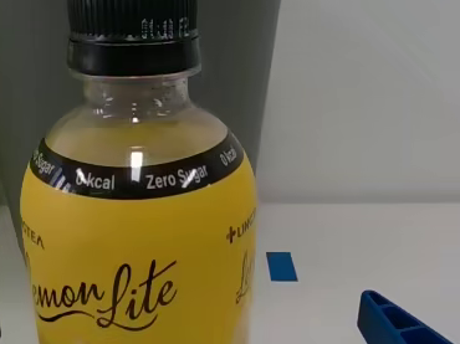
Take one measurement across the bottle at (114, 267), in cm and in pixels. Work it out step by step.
True size ≈ 5.7 cm
Edges: (27, 267), (253, 267)
Size in the image = 253 - 27 = 226 px
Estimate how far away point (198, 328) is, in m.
0.115
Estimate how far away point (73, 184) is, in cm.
10.5
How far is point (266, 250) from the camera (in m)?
0.384
